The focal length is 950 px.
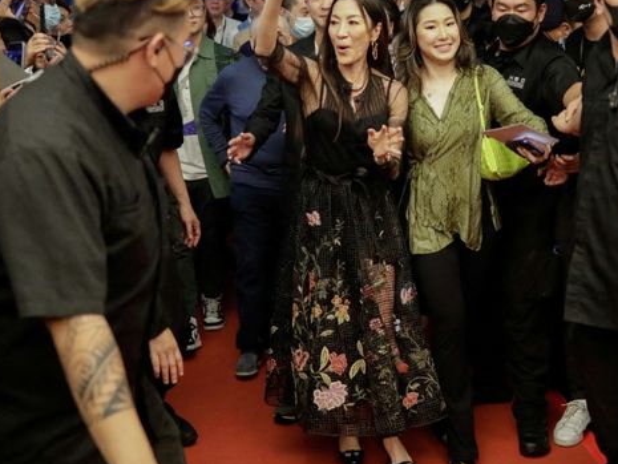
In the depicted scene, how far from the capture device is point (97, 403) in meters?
1.50

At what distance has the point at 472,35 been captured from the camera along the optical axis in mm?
5910

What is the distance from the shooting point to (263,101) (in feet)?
12.5

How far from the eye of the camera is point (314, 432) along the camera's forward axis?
3.48 meters

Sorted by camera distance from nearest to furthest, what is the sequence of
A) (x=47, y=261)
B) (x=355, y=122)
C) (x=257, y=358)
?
(x=47, y=261) < (x=355, y=122) < (x=257, y=358)

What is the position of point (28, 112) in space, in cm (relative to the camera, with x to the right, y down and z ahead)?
(-47, -20, 159)

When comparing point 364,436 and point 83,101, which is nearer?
point 83,101

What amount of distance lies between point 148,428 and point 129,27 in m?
0.81

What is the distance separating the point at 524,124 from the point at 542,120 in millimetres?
315

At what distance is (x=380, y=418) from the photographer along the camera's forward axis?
345cm

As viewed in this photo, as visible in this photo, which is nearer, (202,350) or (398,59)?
(398,59)

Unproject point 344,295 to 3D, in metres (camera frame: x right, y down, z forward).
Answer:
(0.13, 0.23, 3.46)

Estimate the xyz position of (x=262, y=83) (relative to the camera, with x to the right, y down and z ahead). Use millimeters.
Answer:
(-226, -724, 4593)

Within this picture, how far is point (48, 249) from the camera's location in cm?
151

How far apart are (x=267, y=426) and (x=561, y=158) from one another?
1678mm

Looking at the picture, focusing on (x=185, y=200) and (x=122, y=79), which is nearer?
(x=122, y=79)

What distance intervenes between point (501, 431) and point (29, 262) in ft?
9.14

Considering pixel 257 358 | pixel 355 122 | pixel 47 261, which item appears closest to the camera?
pixel 47 261

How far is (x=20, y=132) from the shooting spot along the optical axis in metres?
1.56

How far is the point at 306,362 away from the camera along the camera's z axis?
3510 mm

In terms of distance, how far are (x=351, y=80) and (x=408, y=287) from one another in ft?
2.62

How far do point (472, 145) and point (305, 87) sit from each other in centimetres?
67

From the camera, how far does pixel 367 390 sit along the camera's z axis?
3489 mm
